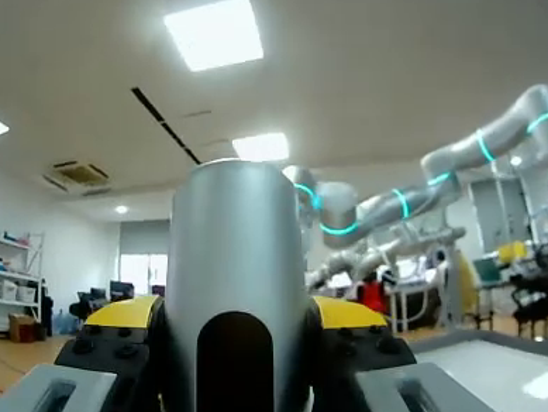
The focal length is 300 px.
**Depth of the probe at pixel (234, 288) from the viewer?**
Around 0.08 m

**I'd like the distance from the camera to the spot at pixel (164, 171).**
Around 3.94 m

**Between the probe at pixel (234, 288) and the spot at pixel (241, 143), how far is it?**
Around 3.42 m

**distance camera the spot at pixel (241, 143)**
Around 3.40 m

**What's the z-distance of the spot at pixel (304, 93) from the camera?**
Around 2.65 m

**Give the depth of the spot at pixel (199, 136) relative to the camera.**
Around 3.17 m

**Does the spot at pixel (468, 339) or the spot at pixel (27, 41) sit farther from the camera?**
The spot at pixel (27, 41)

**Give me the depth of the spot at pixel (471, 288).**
Around 3.22 m

